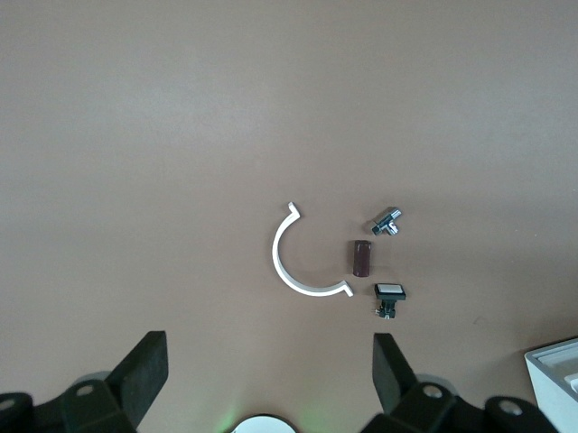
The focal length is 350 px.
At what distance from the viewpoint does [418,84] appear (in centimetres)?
57.4

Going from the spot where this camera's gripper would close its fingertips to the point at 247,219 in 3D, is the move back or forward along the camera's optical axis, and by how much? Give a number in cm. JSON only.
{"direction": "forward", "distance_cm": 47.2}

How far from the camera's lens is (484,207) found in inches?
24.05

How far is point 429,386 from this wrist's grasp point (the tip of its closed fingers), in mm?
78

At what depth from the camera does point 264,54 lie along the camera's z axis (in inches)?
22.69

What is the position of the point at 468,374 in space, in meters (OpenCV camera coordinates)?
(0.345, 0.302, 0.679)

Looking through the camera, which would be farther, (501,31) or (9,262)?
(9,262)

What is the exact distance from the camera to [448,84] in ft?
1.877

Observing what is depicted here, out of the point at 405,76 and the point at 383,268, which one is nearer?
the point at 405,76

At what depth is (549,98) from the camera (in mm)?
569

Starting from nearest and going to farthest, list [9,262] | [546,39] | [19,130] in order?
1. [546,39]
2. [19,130]
3. [9,262]

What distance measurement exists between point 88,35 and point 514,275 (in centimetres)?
85.6

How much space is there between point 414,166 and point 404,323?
29.5 centimetres

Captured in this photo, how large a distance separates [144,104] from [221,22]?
0.189 m

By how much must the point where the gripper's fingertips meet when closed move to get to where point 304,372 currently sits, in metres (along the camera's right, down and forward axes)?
(0.036, 0.240, 0.530)

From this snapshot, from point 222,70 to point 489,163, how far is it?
48.1 cm

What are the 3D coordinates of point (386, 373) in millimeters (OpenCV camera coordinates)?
(35, 56, 128)

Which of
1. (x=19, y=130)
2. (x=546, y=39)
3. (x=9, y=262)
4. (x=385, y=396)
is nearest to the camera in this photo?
(x=385, y=396)

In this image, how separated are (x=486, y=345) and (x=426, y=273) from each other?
19.1 cm

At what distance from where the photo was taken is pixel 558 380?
57.3 cm

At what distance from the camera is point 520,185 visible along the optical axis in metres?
0.600

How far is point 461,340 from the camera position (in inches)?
26.17

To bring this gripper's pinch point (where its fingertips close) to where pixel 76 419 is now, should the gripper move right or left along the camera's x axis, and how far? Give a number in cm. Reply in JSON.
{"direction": "left", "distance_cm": 4.8}

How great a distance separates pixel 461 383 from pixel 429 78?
0.578 m

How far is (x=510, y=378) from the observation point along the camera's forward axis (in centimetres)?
67.6

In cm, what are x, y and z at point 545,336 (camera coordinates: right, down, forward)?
(47.8, 21.9, 65.5)
